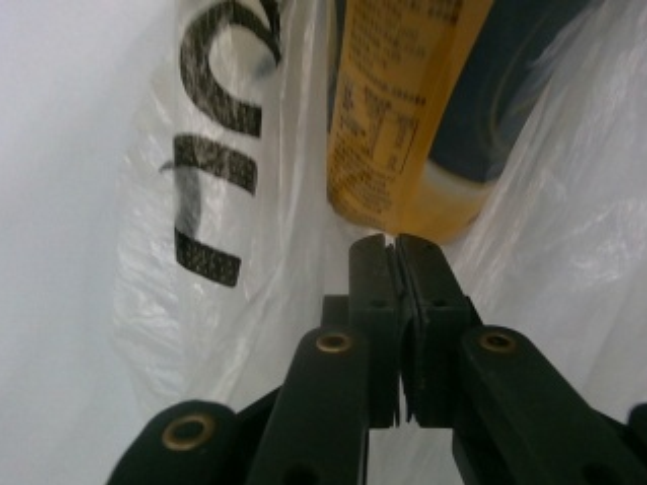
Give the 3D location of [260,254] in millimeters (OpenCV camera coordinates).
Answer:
(-20, 4, 142)

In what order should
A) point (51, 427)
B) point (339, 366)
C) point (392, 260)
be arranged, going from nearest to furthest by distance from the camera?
point (339, 366), point (392, 260), point (51, 427)

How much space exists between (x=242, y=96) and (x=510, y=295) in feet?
0.383

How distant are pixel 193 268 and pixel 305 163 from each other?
0.050 meters

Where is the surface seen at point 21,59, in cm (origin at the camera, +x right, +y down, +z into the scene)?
(-11.6, -7.0, 17.6)

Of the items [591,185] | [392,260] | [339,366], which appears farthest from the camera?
[591,185]

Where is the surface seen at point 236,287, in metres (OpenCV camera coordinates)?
(-0.027, 0.014, 0.141)

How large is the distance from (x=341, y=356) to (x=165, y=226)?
97 mm

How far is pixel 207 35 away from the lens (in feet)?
0.502

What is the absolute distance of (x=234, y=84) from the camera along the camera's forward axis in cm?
15.2

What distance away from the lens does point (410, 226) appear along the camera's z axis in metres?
0.130

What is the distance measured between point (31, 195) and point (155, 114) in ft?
0.162

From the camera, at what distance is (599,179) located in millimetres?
165

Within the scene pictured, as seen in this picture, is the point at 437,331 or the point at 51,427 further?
the point at 51,427

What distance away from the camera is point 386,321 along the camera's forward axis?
0.079 metres

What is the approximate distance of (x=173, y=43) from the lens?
0.173 metres

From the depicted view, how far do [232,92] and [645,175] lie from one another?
162mm

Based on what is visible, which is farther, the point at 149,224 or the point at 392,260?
the point at 149,224

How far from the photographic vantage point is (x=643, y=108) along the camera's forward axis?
0.559 ft

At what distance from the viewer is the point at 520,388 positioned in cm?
5.9

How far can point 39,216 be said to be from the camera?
0.497 feet

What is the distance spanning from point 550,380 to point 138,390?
0.111m

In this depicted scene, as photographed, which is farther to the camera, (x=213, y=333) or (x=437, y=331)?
(x=213, y=333)
